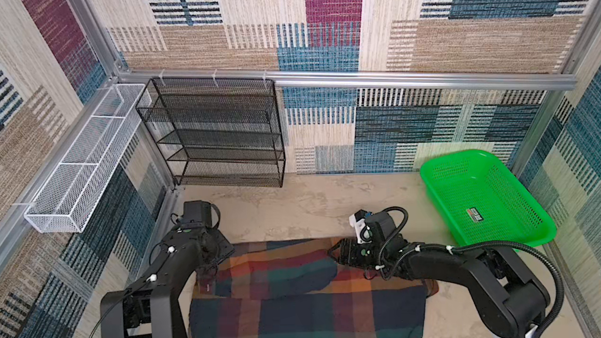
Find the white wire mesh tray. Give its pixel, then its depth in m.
(73, 192), 0.731 m
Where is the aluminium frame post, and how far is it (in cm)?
(567, 74), 96.3 cm
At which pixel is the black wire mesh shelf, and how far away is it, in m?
(208, 131), 1.128 m
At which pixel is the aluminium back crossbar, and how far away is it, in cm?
(567, 79), 96.3 cm
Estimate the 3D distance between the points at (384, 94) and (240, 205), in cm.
56.8
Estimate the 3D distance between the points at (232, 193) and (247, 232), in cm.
17.3
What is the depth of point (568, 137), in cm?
99.9
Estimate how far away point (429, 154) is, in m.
1.23
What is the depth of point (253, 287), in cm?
94.4
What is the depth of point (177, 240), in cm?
65.5
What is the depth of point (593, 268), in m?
0.92
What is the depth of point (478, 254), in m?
0.59
